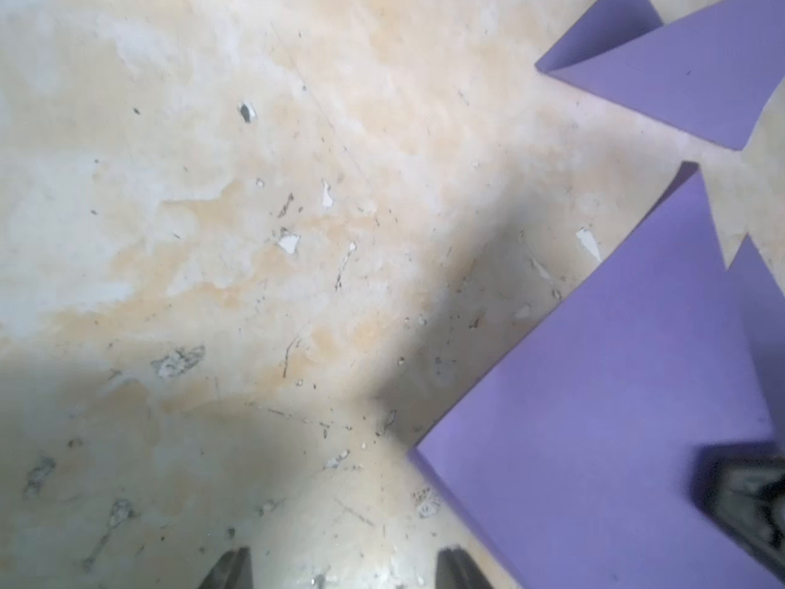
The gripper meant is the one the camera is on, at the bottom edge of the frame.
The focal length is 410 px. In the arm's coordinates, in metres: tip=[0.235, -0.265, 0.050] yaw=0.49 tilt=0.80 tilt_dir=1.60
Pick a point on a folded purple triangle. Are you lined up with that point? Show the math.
Folded purple triangle: pixel (705, 63)
Where the gripper would land if lowered straight down: (299, 533)
Offset right in the image ≈ 0.219 m
Offset up in the image ≈ 0.220 m
Image right, in the arm's axes = (cos(yaw), sin(yaw)) = (cos(0.49), sin(0.49)) = (0.882, 0.471)
Image up, in the arm's axes = (-sin(yaw), cos(yaw)) = (-0.471, 0.882)
Move = offset right × image right + offset up × image up = 0.219 × (0.882, 0.471) + 0.220 × (-0.471, 0.882) = (0.090, 0.297) m
New position = tip + move = (0.235, -0.265) + (0.090, 0.297) = (0.325, 0.032) m
Distance to move = √(0.090² + 0.297²) = 0.310 m
Lined up (within 0.02 m)? 0.310 ≥ 0.02, so no
